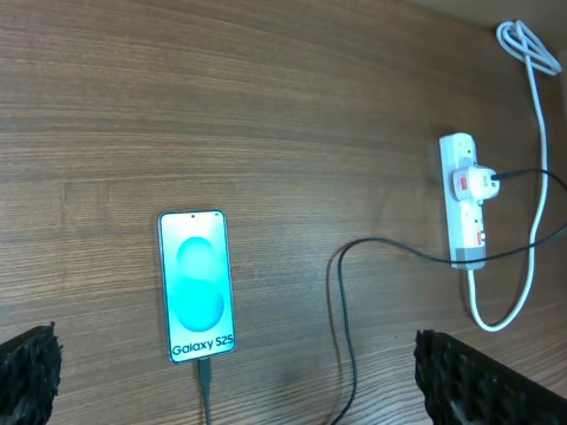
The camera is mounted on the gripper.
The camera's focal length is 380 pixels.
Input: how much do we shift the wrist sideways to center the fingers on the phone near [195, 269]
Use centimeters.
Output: From here, 5.0 centimeters to the left.
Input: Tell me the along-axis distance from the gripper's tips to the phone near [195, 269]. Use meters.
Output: Approximately 0.249 meters.
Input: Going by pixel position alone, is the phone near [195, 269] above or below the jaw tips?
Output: The phone near [195, 269] appears above the jaw tips in the frame.
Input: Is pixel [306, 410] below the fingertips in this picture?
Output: Yes.
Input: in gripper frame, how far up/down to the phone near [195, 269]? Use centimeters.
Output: The gripper should go 14.7 centimeters down.
